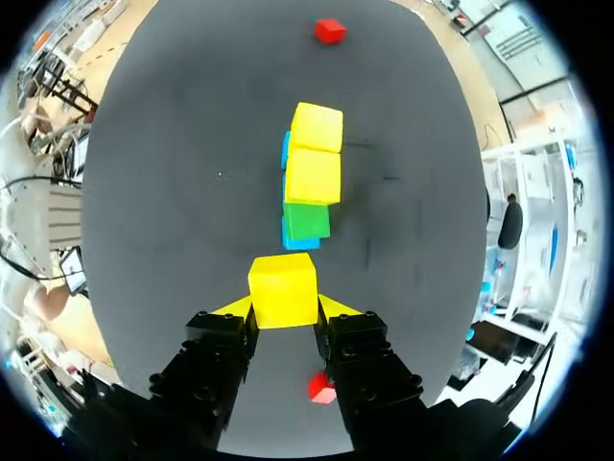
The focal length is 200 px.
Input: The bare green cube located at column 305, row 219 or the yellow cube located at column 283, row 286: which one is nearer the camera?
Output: Should be the yellow cube.
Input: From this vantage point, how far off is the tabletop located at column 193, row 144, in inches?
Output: About 7.3 inches.
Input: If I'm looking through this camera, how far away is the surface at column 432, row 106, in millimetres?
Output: I'd say 232 millimetres.
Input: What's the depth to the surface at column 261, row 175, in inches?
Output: I'd estimate 7.8 inches.
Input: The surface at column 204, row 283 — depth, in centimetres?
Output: About 19.2 centimetres from the camera.
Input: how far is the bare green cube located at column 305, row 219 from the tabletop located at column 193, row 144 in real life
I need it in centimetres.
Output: Close to 14.7 centimetres.
